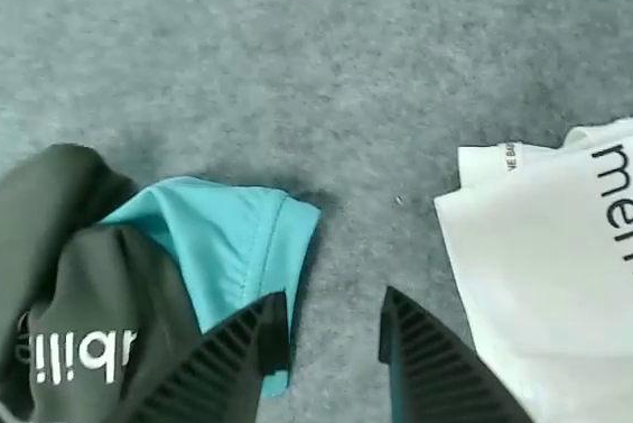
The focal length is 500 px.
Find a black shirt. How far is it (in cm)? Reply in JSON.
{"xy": [37, 287], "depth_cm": 20.6}
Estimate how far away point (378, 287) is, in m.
0.248
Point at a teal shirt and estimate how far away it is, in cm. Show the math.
Location: (229, 241)
Edge pixels: (197, 314), (215, 183)
Apparent span = √((215 − 197)² + (314 − 183)²) = 132 px
Real span ≈ 5.9 cm
Distance = focal length × real span ÷ apparent span = 500 × 5.9 ÷ 132 = 22.3 cm
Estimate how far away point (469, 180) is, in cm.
24.1
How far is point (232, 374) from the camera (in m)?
0.101
